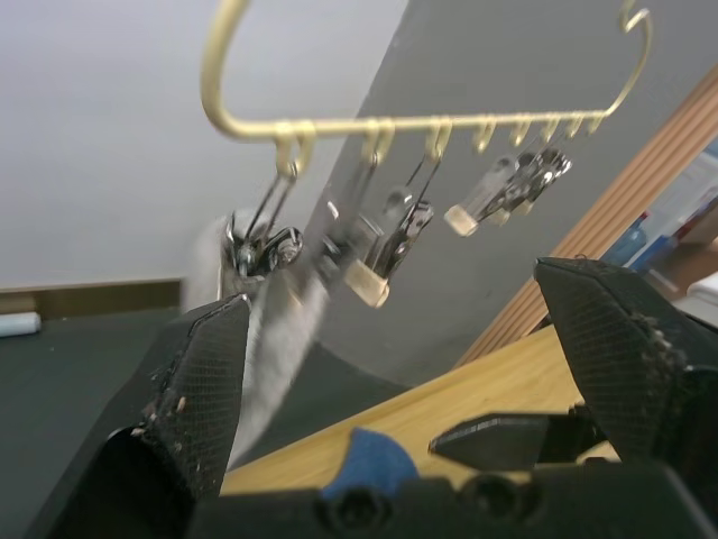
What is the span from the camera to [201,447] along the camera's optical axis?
7.3 cm

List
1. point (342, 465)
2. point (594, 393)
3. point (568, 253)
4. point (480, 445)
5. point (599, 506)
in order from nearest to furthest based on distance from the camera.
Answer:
1. point (599, 506)
2. point (594, 393)
3. point (480, 445)
4. point (342, 465)
5. point (568, 253)

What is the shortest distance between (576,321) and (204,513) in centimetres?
7.4

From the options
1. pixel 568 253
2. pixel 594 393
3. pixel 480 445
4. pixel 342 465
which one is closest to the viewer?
pixel 594 393

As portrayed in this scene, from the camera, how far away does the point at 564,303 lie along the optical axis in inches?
3.72

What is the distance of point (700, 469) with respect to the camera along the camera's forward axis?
0.061 metres

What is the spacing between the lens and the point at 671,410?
0.208ft

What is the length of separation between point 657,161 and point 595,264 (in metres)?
0.463

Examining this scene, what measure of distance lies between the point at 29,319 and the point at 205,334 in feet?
3.724

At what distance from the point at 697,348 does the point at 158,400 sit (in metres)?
0.078

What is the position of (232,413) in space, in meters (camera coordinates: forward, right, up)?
(0.090, -0.026, -0.030)

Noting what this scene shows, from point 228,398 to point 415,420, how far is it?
1.106 feet

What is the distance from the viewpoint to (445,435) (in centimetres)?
18.1

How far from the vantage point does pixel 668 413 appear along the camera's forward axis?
0.209ft

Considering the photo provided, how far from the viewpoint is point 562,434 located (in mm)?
179

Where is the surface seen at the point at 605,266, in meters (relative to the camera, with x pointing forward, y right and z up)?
(0.090, 0.050, 0.000)

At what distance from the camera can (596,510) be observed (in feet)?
0.160

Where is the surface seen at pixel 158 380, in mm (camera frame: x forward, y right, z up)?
(67, -31, -17)

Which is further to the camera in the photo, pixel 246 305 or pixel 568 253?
pixel 568 253

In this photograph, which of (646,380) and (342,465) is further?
(342,465)

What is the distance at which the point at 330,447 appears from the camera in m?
0.343

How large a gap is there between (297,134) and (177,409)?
0.390 feet

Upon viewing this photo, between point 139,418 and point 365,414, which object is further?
point 365,414
